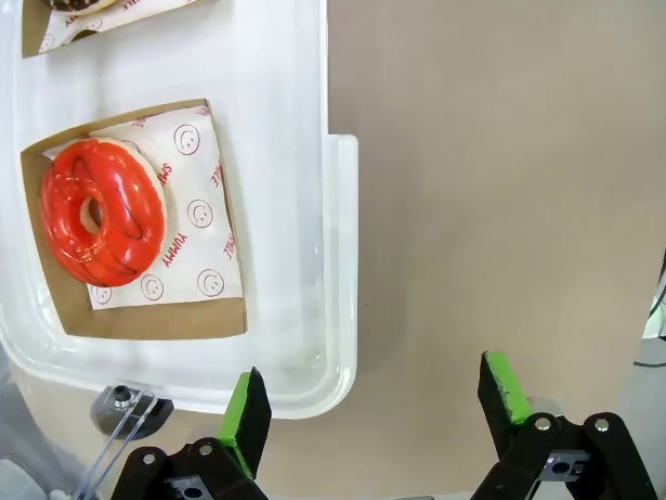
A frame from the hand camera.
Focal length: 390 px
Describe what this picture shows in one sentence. A gripper with black and green fingers is over a tan surface beside a white plastic tray holding a red-glazed donut in a paper-lined box, with part of another box at the top.
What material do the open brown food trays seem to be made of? Cardboard
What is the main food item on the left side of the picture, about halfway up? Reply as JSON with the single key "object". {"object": "donut"}
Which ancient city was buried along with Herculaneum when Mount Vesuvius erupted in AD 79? Pompeii
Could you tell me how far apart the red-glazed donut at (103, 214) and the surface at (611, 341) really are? 37.1 centimeters
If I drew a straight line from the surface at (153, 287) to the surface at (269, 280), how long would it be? 8.1 centimeters
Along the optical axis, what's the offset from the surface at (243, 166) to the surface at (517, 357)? 3.9 centimeters
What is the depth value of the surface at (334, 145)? 19.5 centimeters
